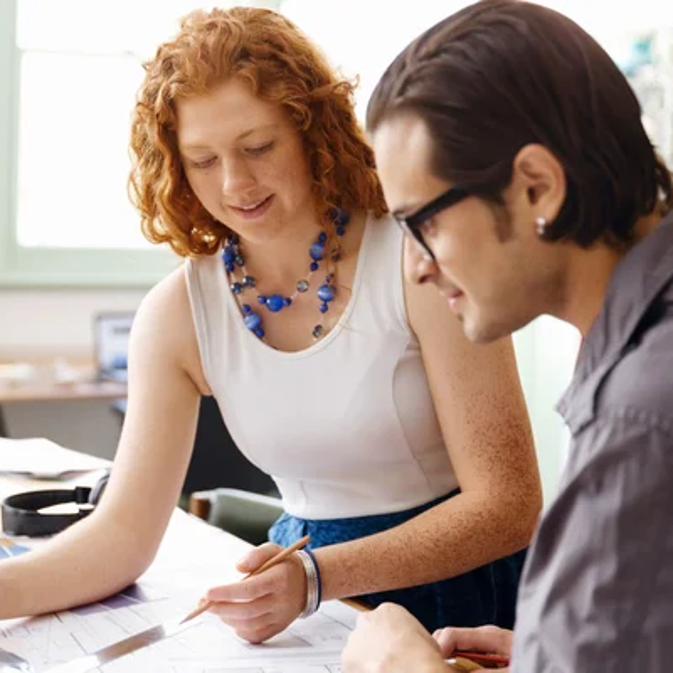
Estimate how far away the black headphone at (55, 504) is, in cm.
162.8
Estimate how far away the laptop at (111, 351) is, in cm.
403.5
